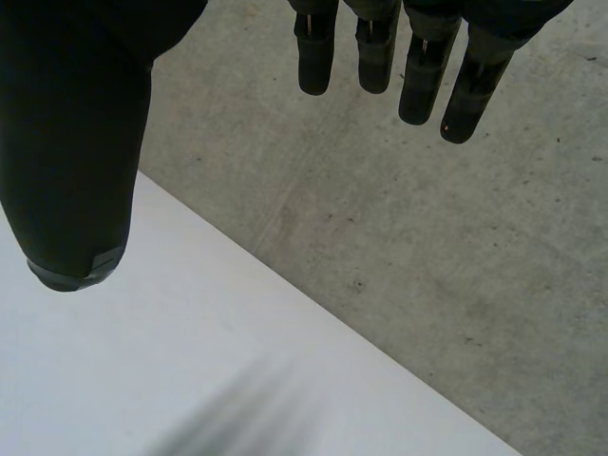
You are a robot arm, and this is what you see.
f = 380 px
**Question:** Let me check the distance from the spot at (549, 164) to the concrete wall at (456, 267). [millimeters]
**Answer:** 211 millimeters.

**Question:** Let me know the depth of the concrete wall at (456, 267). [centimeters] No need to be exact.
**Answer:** 62 centimeters.

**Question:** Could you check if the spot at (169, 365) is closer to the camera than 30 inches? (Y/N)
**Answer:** Y.

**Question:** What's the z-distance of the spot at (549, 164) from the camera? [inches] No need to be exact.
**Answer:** 22 inches.

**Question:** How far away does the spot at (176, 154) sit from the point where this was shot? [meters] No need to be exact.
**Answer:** 0.81 meters.

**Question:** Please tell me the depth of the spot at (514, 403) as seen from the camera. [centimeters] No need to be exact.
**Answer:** 60 centimeters.

